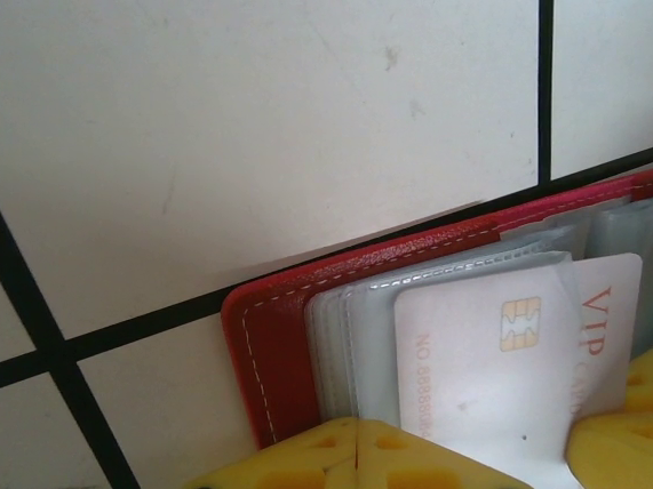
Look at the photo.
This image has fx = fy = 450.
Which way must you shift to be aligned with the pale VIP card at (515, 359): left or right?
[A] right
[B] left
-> [A] right
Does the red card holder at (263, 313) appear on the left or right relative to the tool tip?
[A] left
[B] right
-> [A] left
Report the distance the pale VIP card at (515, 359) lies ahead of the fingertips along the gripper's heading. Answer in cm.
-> 1.1 centimeters.
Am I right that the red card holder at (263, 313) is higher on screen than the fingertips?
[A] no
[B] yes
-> [B] yes
